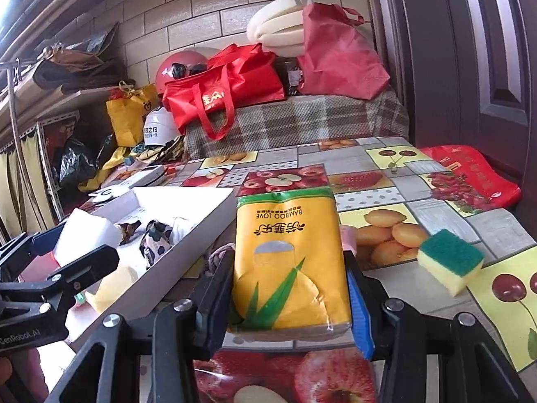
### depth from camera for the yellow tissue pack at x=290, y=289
9.5cm

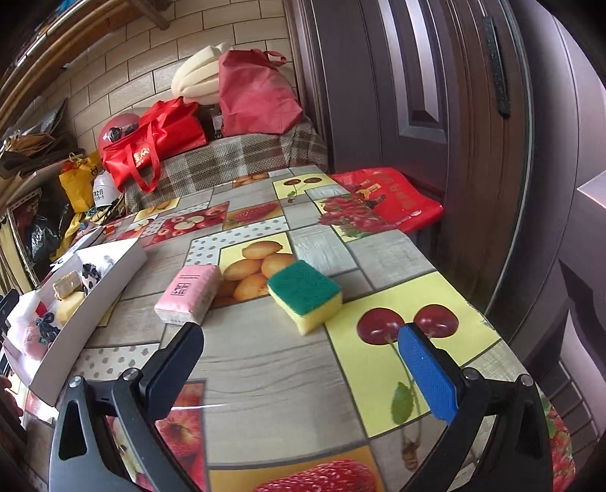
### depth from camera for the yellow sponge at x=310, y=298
18.0cm

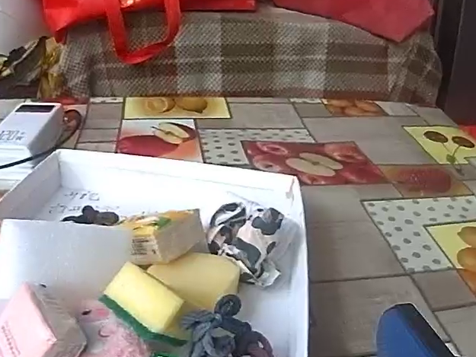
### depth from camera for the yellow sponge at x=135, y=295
25.2cm

